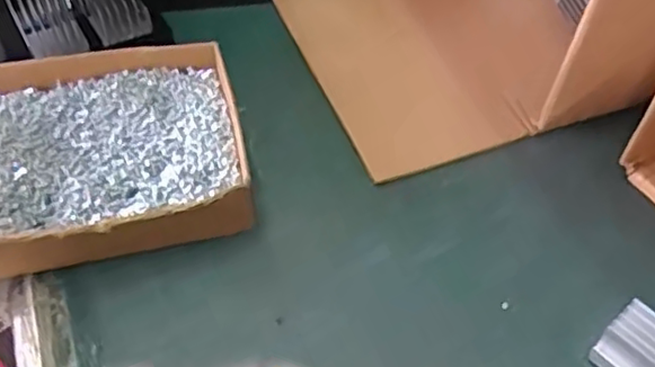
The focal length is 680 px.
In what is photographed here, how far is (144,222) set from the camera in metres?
0.402

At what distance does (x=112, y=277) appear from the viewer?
0.427 metres

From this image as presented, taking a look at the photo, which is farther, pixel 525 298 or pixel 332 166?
pixel 332 166

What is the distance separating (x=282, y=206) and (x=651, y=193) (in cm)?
25.9

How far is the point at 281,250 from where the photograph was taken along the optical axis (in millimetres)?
437

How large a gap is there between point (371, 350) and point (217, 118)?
0.190m

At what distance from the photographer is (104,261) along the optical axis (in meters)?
0.431

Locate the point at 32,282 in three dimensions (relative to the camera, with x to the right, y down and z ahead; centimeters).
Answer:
(-18.2, 6.1, 42.3)

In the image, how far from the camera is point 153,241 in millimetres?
427

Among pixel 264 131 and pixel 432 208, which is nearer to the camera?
pixel 432 208

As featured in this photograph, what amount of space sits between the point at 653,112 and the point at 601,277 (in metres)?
0.115

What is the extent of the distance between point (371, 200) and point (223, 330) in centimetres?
13.5

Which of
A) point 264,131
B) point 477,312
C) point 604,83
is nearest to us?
point 477,312

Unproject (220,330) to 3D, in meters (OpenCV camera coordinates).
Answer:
(-0.063, 0.087, 0.401)

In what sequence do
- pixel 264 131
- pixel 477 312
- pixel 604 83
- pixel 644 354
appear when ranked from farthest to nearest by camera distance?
pixel 264 131
pixel 604 83
pixel 477 312
pixel 644 354

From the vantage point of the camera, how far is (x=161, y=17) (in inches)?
23.56

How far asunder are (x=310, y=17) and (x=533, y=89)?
0.196 m

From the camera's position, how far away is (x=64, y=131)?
0.476m

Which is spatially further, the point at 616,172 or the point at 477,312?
the point at 616,172

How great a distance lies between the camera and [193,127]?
471 mm

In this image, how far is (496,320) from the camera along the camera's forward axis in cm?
41.5

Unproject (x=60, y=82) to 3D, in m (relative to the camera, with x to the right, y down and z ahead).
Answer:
(-0.190, -0.072, 0.489)

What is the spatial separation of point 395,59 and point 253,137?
0.460 feet
